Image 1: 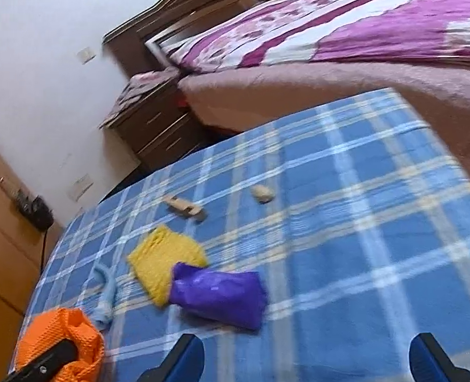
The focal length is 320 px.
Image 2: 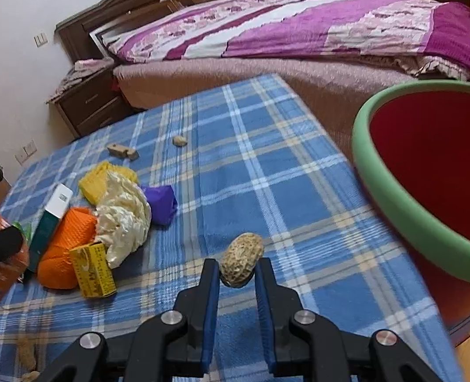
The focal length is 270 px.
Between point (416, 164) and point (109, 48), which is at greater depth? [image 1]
Point (109, 48) is more distant.
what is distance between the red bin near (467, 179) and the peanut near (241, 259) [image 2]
That's roughly 362 mm.
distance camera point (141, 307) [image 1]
The depth is 251 mm.
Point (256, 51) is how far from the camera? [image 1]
Maybe 1240 mm.
